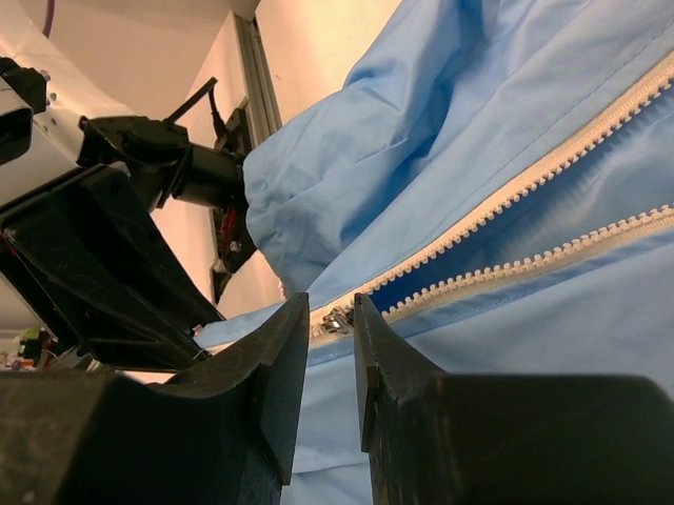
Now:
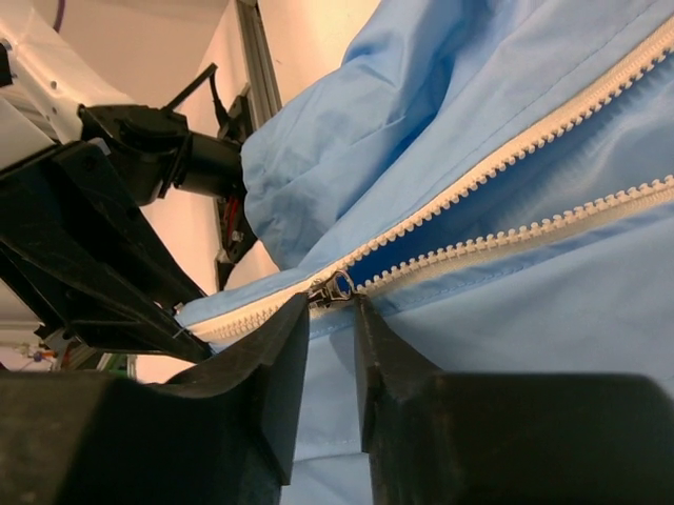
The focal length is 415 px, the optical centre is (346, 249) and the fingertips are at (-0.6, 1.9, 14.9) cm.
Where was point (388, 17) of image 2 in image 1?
[391, 44]
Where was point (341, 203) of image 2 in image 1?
[345, 218]
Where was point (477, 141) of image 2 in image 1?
[483, 178]
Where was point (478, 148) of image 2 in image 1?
[485, 185]
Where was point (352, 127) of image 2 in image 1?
[356, 147]
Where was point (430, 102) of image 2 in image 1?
[430, 125]
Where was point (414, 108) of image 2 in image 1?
[416, 131]
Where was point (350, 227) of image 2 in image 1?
[364, 253]
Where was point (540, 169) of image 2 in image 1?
[538, 201]
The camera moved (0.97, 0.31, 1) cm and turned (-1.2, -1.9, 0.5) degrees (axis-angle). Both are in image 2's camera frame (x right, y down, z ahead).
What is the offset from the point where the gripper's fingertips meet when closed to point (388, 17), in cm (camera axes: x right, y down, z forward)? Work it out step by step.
Same point in image 1: (391, 44)
Lens distortion: small
With the camera's turn undone = (391, 44) rotated by (1.2, 1.9, -0.5) degrees = (404, 32)
Shift in x = 404 - 388 = 16 px
Pixels from centre = 404 - 346 = 58 px
Depth = (focal length × move right - pixels from centre × move ahead) / shift = (415 × 0.97 - 58 × 1) / 16 = (402.55 - 58) / 16 = 344.55 / 16 = 21.5 cm
Right of the camera = (x - centre x) × depth / focal length = (388 - 346) × 21.5 / 415 = 2.2 cm
Down from the camera = (y - centre y) × depth / focal length = (17 - 249) × 21.5 / 415 = -12.0 cm
Offset = (right, down, depth) - fingertips = (2.2, -12.0, 21.5) - (-0.6, 1.9, 14.9) = (2.8, -13.9, 6.6) cm
Between the fingers? no
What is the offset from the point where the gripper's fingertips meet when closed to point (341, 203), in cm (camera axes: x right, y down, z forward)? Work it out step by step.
Same point in image 1: (345, 218)
Lens distortion: small
With the camera's turn undone = (345, 218) rotated by (1.2, 1.9, -0.5) degrees = (358, 209)
Shift in x = 358 - 341 = 17 px
Pixels from centre = 358 - 346 = 12 px
Depth = (focal length × move right - pixels from centre × move ahead) / shift = (415 × 0.97 - 12 × 1) / 17 = (402.55 - 12) / 17 = 390.55 / 17 = 23.0 cm
Right of the camera = (x - centre x) × depth / focal length = (341 - 346) × 23.0 / 415 = -0.3 cm
Down from the camera = (y - centre y) × depth / focal length = (203 - 249) × 23.0 / 415 = -2.5 cm
Offset = (right, down, depth) - fingertips = (-0.3, -2.5, 23.0) - (-0.6, 1.9, 14.9) = (0.3, -4.4, 8.1) cm
Between the fingers? no
